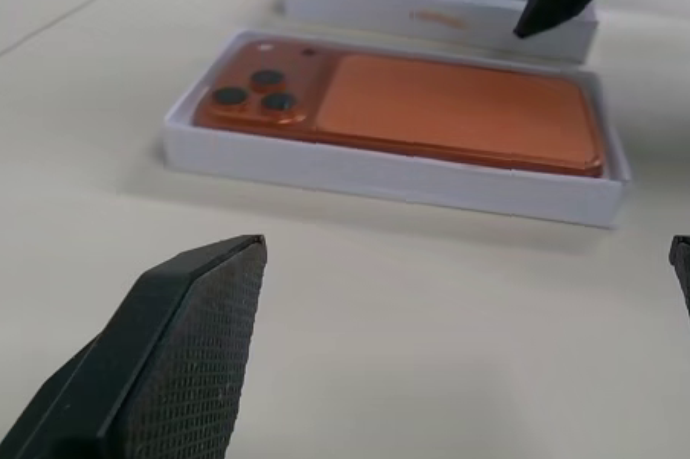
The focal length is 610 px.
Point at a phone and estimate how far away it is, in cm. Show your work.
Pixel: (283, 89)
Edge pixels: (216, 79), (599, 130)
Size in pixels = sqrt((599 - 216)^2 + (130 - 79)^2) = 386 px
Physical size: about 15.6 cm
Distance = focal length * physical size / size in pixels = 610 * 15.6 / 386 = 24.7 cm
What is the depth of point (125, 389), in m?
0.059
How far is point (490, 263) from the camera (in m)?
0.208
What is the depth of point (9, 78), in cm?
27.3
